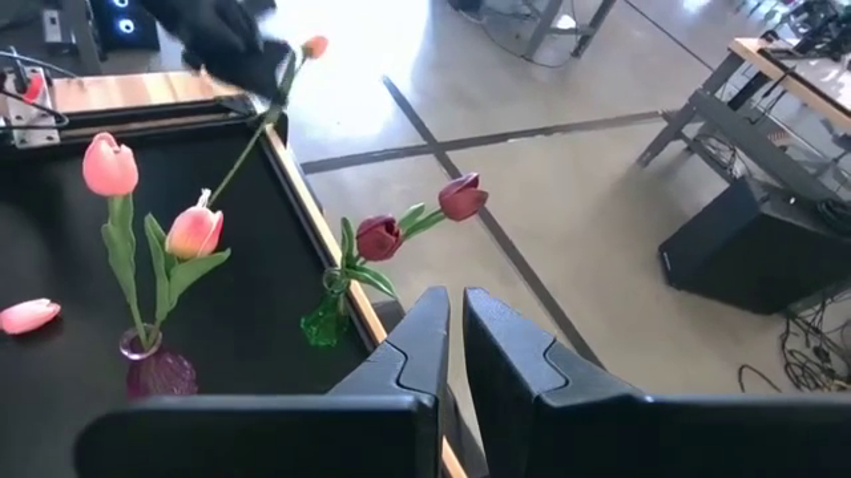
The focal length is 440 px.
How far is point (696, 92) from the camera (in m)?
2.40
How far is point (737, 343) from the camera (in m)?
2.02
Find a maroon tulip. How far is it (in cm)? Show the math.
Pixel: (462, 198)
Edges: (440, 209), (479, 188)
Apparent size = √((479 - 440)² + (209 - 188)²) = 44 px
Real size ≈ 4.0 cm
Depth = focal length × real size / apparent size = 440 × 4.0 / 44 = 40.0 cm
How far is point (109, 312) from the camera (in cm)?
54.1
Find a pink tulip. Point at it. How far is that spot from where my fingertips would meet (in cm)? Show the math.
Where the fingertips would meet: at (464, 309), depth ≈ 10.9 cm
Pink tulip: at (111, 173), depth ≈ 30.2 cm
Forward = object depth - fingertip depth = 30.2 - 10.9 = 19.3 cm
Right of the fingertips ≈ -22.9 cm
Down from the fingertips ≈ -6.2 cm
Straight-line distance = √(forward² + right² + down²) = √(19.3² + (-22.9)² + (-6.2)²) = 30.6 cm
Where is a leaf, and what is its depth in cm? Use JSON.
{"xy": [367, 276], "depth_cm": 40.0}
